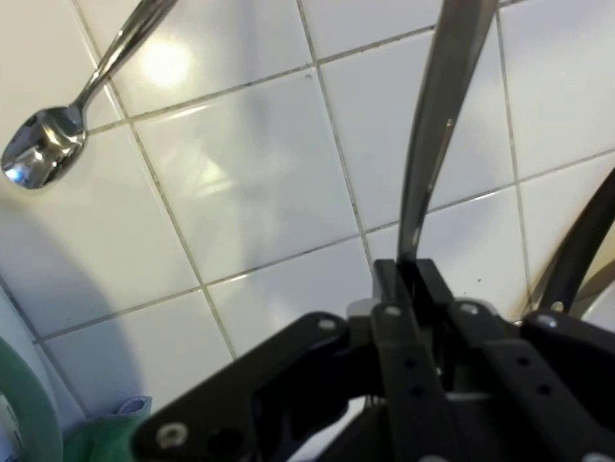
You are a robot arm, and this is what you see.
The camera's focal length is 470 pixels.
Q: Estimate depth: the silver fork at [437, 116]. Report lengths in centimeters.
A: ~13.8 centimeters
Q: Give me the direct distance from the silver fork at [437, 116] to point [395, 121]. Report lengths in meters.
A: ~0.157 meters
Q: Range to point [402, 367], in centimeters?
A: ~9.6 centimeters
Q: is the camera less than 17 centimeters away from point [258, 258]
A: nope
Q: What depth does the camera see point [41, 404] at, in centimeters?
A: ~23.0 centimeters
